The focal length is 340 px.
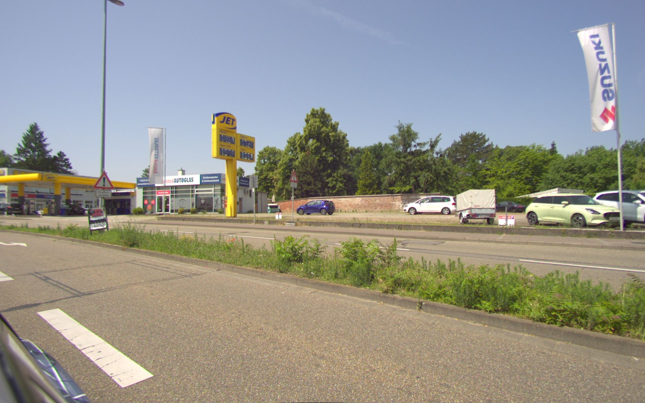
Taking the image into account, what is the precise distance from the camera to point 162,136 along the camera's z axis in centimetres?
3036

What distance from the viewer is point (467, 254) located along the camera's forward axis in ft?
30.9

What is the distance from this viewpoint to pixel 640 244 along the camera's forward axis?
10634mm

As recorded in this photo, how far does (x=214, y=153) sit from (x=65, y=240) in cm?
1219

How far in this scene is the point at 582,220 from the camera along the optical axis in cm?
1375

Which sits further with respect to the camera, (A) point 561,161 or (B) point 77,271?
(A) point 561,161

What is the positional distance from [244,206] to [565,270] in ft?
133

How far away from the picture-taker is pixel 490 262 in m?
7.99

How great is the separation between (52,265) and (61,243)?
6366mm

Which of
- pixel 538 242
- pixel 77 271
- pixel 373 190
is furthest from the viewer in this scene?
pixel 373 190

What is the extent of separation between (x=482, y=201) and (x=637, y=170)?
178 feet

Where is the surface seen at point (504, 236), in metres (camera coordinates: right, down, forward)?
(7.52, 1.42, 13.50)

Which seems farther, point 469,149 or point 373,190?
point 469,149

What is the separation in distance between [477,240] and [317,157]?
47.0 meters

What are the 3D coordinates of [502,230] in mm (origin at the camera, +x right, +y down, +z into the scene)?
(7868, 1265, 14270)

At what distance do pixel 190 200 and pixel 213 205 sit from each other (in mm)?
3272

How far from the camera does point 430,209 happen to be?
3021 cm

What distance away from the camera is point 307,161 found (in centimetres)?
5278

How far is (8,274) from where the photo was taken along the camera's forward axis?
7492mm

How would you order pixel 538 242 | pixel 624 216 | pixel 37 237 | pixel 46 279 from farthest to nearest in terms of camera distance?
pixel 37 237 → pixel 624 216 → pixel 538 242 → pixel 46 279

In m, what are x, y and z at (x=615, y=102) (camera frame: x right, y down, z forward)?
(11.16, -3.55, 12.57)

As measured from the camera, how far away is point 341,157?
6978 centimetres

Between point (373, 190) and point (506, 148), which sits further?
point (506, 148)
